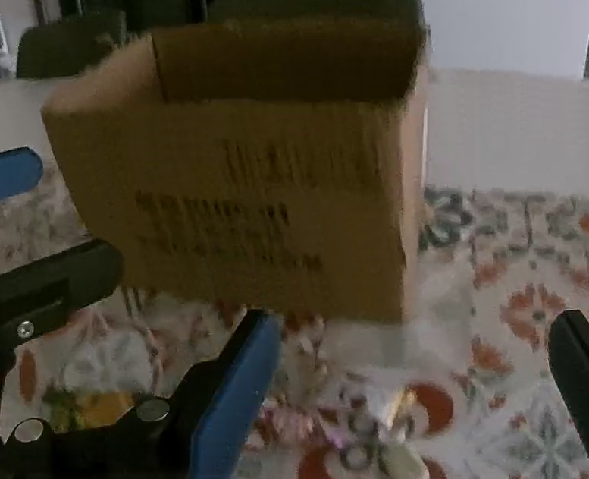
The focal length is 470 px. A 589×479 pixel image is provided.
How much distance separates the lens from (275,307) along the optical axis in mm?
311

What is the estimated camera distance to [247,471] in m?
0.231

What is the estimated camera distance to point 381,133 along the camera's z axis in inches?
7.79

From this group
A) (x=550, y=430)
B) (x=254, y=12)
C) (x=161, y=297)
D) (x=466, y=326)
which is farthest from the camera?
(x=254, y=12)

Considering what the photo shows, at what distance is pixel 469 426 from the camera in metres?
0.227

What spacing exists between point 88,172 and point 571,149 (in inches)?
17.28

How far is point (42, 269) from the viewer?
0.386ft

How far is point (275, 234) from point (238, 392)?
0.567 ft

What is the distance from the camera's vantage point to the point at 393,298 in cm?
27.0

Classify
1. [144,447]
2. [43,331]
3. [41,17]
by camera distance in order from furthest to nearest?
[41,17] > [43,331] > [144,447]

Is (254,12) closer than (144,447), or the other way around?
(144,447)

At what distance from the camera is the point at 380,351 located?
278 millimetres

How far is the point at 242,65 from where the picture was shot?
0.353m

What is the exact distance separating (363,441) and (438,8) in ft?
4.294

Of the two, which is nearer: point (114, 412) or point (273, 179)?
point (273, 179)

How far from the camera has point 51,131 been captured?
266mm

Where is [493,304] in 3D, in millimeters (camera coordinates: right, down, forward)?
(129, 45, 287)

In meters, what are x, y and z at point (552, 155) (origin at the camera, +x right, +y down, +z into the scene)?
(0.253, -0.080, 0.406)

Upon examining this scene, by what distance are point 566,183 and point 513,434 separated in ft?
0.844

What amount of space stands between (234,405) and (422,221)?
0.295 metres

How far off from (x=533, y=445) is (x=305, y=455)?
0.396ft

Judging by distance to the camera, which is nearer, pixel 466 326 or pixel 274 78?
pixel 466 326

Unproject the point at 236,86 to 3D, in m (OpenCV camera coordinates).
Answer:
(-0.051, -0.121, 0.367)
